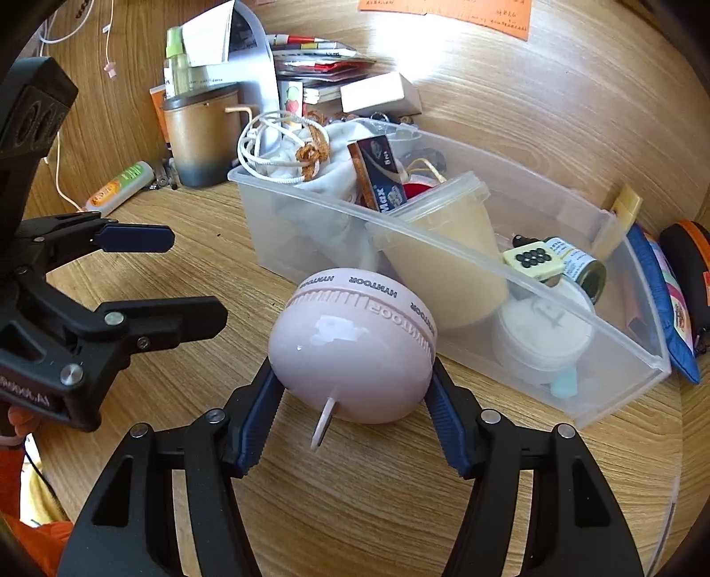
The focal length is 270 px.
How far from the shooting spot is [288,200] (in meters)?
0.126

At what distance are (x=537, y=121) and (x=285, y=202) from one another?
0.998ft

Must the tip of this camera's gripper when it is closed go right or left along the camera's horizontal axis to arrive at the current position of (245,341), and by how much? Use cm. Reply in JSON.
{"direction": "left", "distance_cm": 6.2}

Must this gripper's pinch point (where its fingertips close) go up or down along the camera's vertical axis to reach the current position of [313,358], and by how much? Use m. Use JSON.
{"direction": "up", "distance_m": 0.017}

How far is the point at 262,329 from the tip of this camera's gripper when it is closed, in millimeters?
61

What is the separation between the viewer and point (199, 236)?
0.209 m

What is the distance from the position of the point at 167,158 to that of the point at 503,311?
471 millimetres

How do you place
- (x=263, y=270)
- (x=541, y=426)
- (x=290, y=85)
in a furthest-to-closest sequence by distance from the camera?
(x=290, y=85) > (x=263, y=270) > (x=541, y=426)

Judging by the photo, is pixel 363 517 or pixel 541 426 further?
pixel 541 426

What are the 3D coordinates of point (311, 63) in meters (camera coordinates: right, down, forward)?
(-0.038, -0.226, 0.194)

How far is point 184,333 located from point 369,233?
0.085 meters

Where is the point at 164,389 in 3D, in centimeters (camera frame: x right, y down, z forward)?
(-10.6, 5.3, 12.2)

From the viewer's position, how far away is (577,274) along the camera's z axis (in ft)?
0.432

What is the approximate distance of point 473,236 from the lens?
4.34 inches

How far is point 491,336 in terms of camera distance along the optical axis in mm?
117

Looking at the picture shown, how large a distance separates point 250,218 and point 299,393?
11.2 cm

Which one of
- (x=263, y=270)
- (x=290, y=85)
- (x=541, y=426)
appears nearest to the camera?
(x=541, y=426)

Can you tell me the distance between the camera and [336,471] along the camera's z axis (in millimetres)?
106

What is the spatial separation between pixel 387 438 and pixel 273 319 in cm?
9.4

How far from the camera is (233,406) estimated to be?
0.076 m

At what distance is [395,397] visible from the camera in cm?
8.3

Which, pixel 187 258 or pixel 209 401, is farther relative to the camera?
pixel 187 258

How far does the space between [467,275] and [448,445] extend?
0.063 m

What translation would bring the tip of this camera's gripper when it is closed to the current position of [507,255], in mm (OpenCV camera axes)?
(86, -58, 5)

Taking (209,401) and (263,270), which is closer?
(209,401)

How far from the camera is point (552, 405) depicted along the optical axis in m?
0.123

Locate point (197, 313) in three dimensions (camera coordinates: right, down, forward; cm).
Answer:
(-5.8, 0.7, 9.3)
